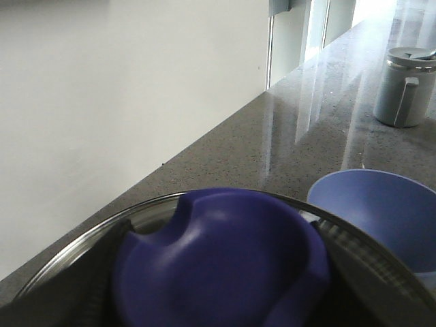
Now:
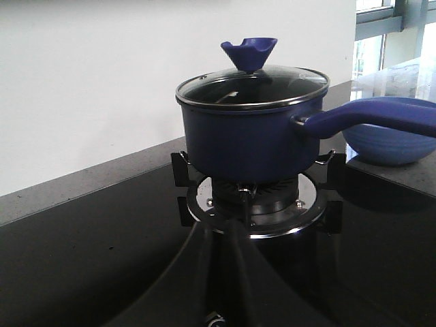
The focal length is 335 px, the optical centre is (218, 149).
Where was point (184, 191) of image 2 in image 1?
out of view
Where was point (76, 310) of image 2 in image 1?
out of view
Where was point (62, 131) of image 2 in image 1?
out of view
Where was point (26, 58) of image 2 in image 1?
out of view
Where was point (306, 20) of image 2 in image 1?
[218, 27]
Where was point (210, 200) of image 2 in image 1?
out of view
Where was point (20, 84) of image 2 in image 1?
out of view
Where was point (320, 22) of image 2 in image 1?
[234, 26]
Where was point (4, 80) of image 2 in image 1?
out of view
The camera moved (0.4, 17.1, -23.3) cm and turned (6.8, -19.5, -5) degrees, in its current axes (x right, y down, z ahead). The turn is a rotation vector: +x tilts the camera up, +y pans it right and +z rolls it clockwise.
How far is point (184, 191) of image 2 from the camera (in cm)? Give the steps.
Same point in image 1: out of view, so can't triangulate
Depth ≈ 46.5 cm
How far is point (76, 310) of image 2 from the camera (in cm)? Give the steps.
Same point in image 1: out of view, so can't triangulate
Depth ≈ 29.5 cm
